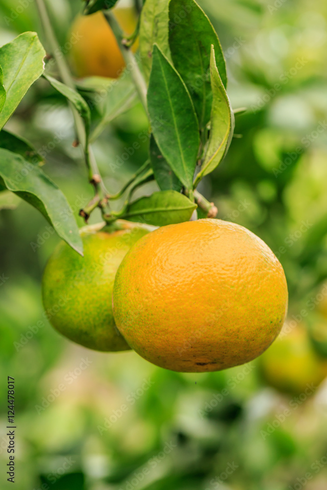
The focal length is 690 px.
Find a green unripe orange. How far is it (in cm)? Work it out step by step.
Pixel: (88, 286)
Edges: (74, 341), (102, 225)
Apparent size = √((102 - 74)² + (341 - 225)²) = 119 px
Physical size ≈ 5.3 cm
Distance = focal length · physical size / apparent size = 690 · 5.3 / 119 = 30.7 cm
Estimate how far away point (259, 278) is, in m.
0.268
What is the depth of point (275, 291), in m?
0.272
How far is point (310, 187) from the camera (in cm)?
56.8
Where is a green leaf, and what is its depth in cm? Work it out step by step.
Pixel: (173, 118)
Edges: (155, 44), (188, 188)
Apparent size = √((188 - 155)² + (188 - 44)²) = 148 px
Physical size ≈ 6.2 cm
Distance = focal length · physical size / apparent size = 690 · 6.2 / 148 = 28.9 cm
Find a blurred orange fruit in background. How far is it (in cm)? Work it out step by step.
Pixel: (100, 43)
Edges: (81, 77), (121, 8)
Apparent size = √((121 - 81)² + (77 - 8)²) = 80 px
Physical size ≈ 5.9 cm
Distance = focal length · physical size / apparent size = 690 · 5.9 / 80 = 50.9 cm
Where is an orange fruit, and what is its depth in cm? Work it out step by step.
Pixel: (200, 297)
Edges: (113, 301), (287, 291)
Apparent size = √((287 - 113)² + (301 - 291)²) = 174 px
Physical size ≈ 6.8 cm
Distance = focal length · physical size / apparent size = 690 · 6.8 / 174 = 27.0 cm
